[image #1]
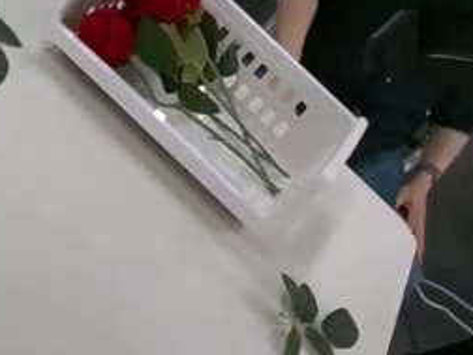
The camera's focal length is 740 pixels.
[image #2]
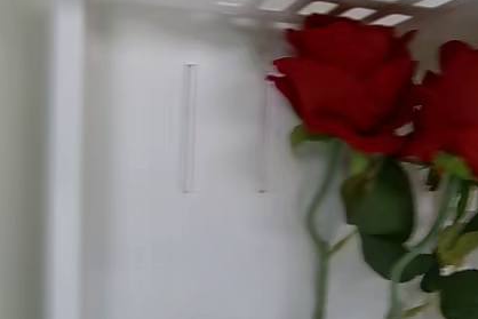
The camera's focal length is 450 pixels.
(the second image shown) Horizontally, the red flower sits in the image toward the right.
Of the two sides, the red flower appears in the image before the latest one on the left.
